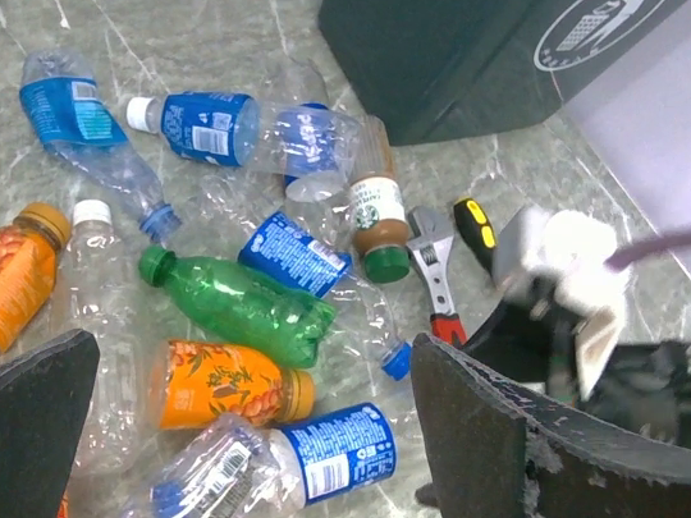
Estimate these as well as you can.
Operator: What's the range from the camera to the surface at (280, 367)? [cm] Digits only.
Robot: 40.7
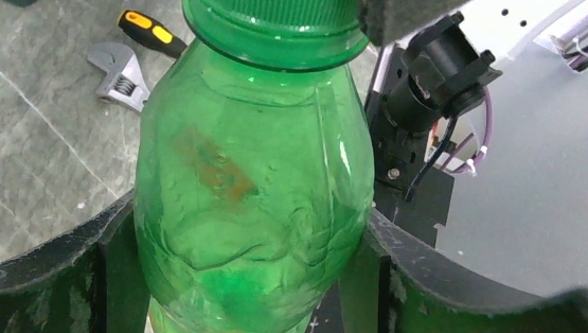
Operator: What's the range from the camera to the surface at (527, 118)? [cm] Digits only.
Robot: 63.0
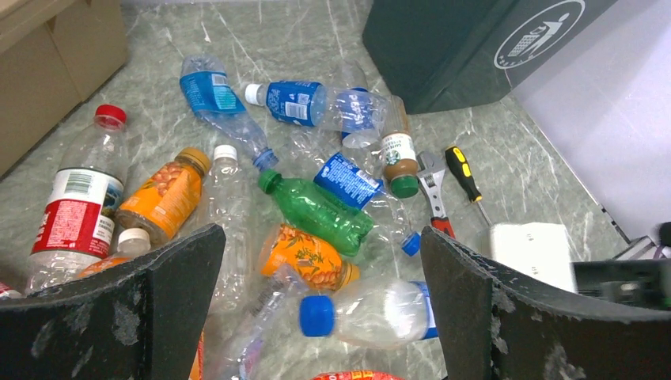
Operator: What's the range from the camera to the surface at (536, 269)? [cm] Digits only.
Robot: 19.7
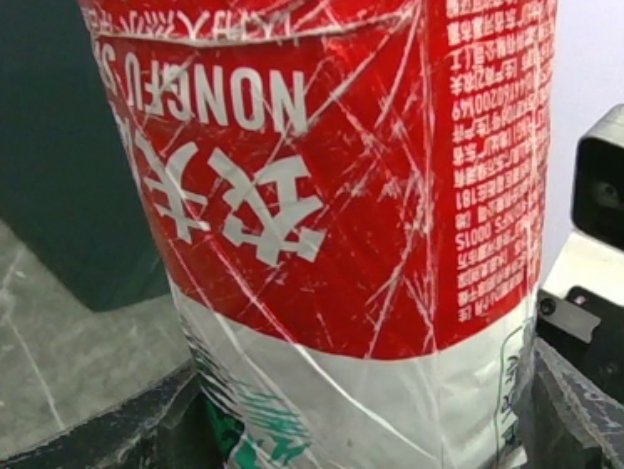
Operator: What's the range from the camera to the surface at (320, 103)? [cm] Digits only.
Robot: 7.0
